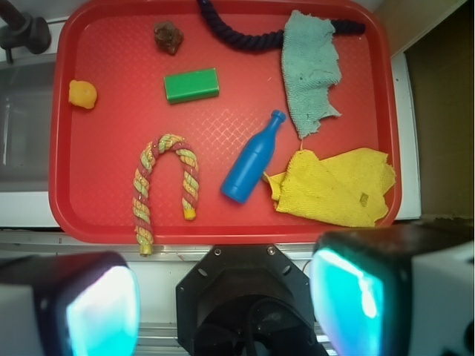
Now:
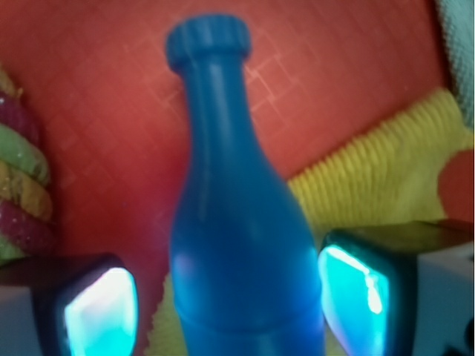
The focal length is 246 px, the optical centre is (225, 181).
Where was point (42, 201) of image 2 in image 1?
[198, 167]
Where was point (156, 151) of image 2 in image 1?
[222, 154]
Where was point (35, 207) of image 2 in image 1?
[197, 168]
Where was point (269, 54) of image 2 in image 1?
[246, 128]
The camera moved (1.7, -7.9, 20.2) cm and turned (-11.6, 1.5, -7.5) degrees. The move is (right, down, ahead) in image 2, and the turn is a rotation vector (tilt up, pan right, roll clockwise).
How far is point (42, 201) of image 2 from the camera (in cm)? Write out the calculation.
Same point in image 1: (198, 167)
Lens distortion: too large to triangulate
Depth by eye ≈ 6.2 cm
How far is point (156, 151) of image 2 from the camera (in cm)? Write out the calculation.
Same point in image 1: (222, 154)
Lens distortion: small
Without the rotation = (222, 154) rotated by (11.6, -1.5, 7.5) degrees = (222, 101)
Parallax in x = 222 − 156 = 66 px
Pixels from centre = 222 − 225 = -3 px
Depth = (focal length × move right − pixels from centre × move ahead) / parallax = (246 × 1.7 − (-3) × 20.2) / 66 = (418.2 − (-60.6)) / 66 = 478.8 / 66 = 7.3 cm
